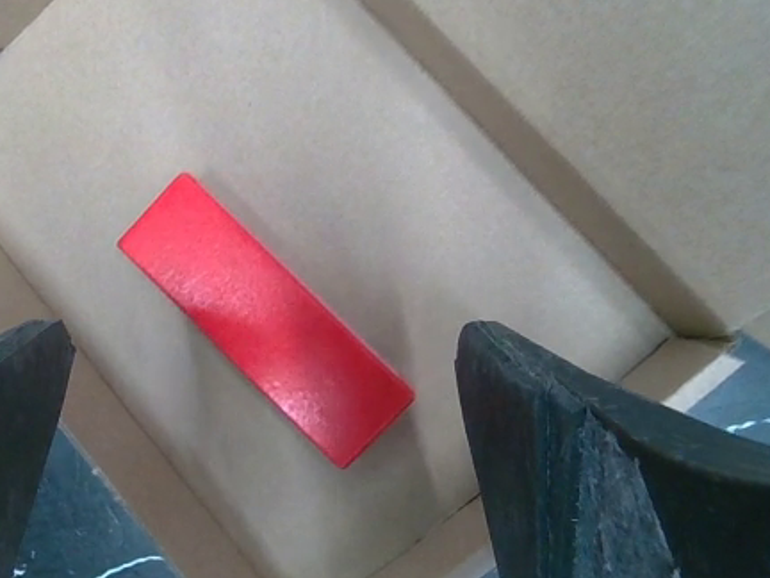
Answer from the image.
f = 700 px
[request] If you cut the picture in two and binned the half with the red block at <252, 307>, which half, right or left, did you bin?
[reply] left
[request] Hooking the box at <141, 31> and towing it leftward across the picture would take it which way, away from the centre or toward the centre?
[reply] away from the centre
